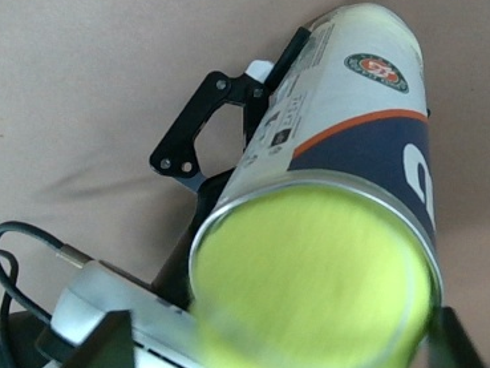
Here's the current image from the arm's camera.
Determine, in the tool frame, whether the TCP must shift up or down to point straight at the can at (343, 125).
up

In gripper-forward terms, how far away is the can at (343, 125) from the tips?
0.9 cm

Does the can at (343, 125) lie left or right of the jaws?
right

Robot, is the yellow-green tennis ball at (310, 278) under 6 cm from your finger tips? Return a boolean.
true

